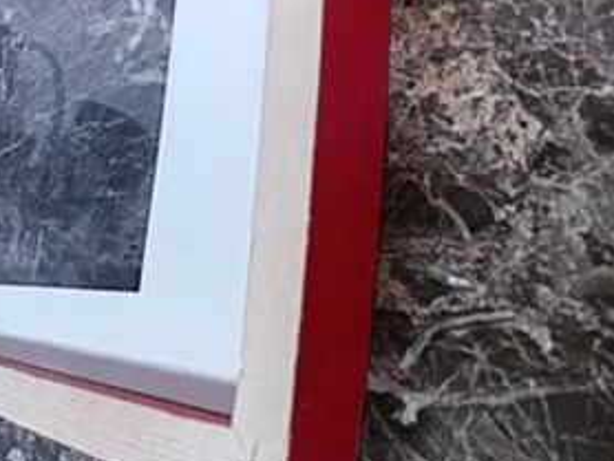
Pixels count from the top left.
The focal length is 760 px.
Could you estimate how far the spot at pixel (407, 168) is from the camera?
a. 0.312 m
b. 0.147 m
b. 0.147 m
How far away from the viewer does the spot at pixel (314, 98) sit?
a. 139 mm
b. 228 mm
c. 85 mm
a. 139 mm
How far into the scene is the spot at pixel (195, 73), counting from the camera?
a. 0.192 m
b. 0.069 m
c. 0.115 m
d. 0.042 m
a. 0.192 m
